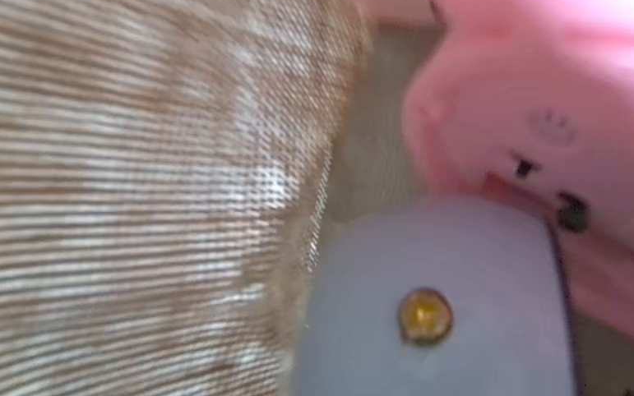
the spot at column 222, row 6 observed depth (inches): 5
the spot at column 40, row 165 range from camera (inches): 4
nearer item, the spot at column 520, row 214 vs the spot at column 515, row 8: spot at column 515, row 8
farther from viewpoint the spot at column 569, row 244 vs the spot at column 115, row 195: spot at column 569, row 244
